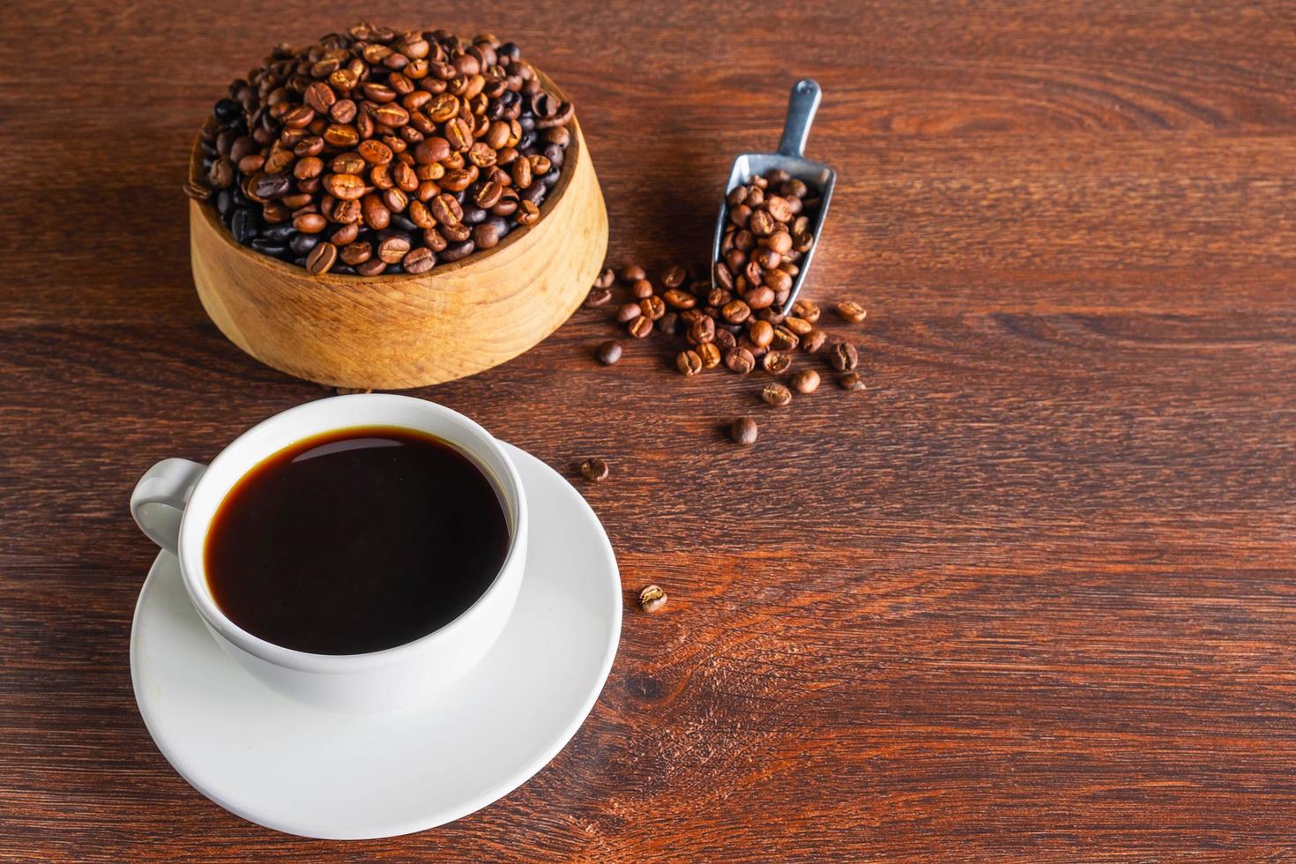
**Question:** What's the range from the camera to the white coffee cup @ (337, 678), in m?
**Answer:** Roughly 0.445 metres

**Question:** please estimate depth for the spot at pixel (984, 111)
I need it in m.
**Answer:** Roughly 0.720 metres

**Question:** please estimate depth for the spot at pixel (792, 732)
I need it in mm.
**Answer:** Roughly 512 millimetres

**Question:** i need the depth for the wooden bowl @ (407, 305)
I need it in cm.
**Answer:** Roughly 55.3 centimetres

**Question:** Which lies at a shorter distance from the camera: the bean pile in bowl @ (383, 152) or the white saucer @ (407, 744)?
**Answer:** The white saucer

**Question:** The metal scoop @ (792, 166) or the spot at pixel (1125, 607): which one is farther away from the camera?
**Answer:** The metal scoop @ (792, 166)

